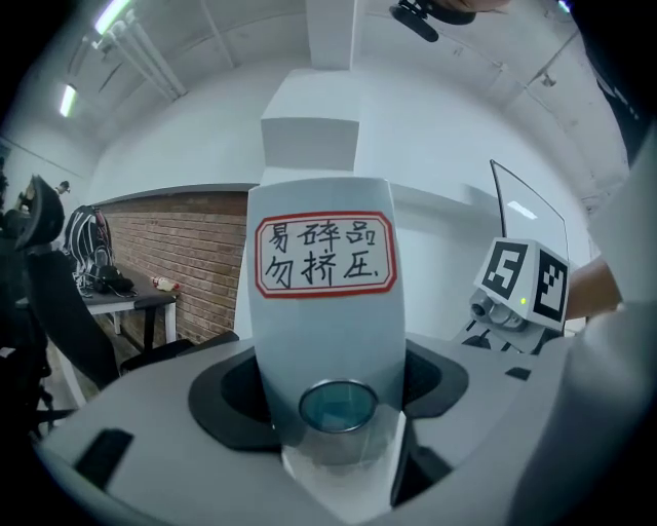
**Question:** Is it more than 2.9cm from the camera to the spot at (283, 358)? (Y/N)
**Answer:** Y

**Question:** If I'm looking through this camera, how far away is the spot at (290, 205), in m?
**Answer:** 0.082m

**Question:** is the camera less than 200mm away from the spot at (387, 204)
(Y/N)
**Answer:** Y

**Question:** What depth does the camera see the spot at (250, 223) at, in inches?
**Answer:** 3.2in

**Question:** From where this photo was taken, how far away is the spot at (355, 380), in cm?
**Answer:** 6.9cm

